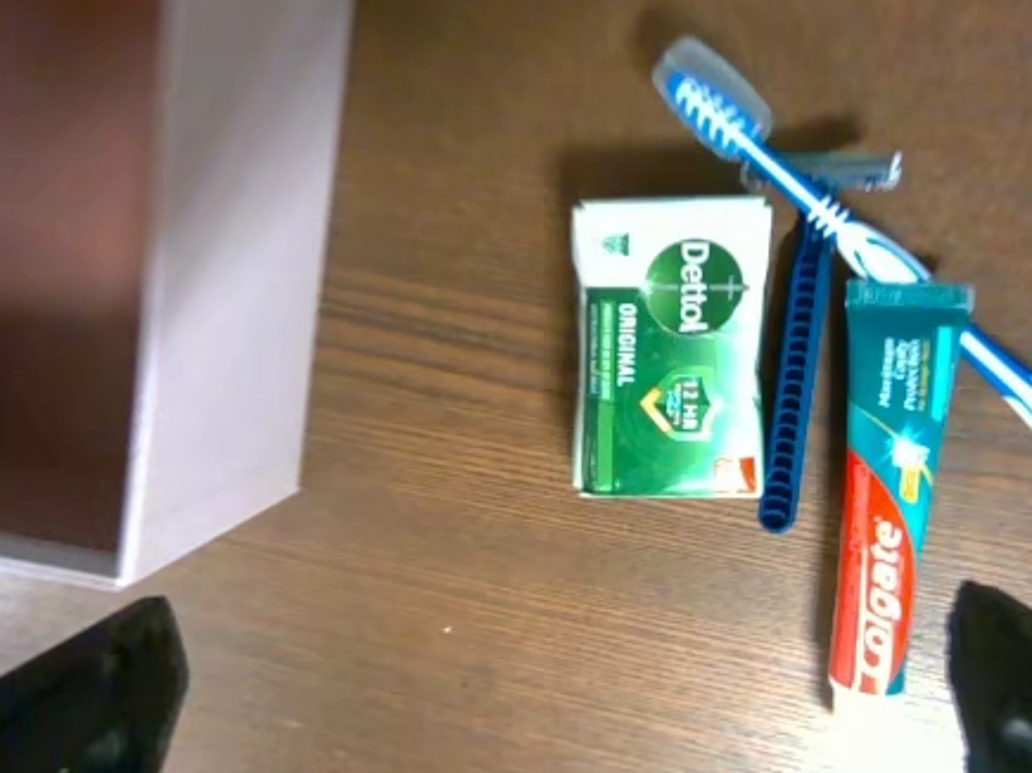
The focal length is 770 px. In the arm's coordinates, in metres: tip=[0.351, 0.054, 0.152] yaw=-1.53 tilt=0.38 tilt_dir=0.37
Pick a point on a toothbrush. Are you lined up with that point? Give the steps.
Toothbrush: pixel (724, 124)
Spot straight below the gripper: (597, 448)
Error right in the picture ≈ 0.035 m
Error up in the picture ≈ 0.094 m
Picture right, in the arm's axes = (cos(yaw), sin(yaw)) = (cos(-1.53), sin(-1.53)) = (0.041, -0.999)
Picture up, in the arm's axes = (-sin(yaw), cos(yaw)) = (0.999, 0.041)
Move = error right × picture right + error up × picture up = 0.035 × (0.041, -0.999) + 0.094 × (0.999, 0.041) = (0.095, -0.031) m
Target = tip + move = (0.351, 0.054) + (0.095, -0.031) = (0.446, 0.023) m
Length of the move = √(0.095² + (-0.031)²) = 0.100 m
Lined up (within 0.02 m)? 0.100 ≥ 0.02, so no
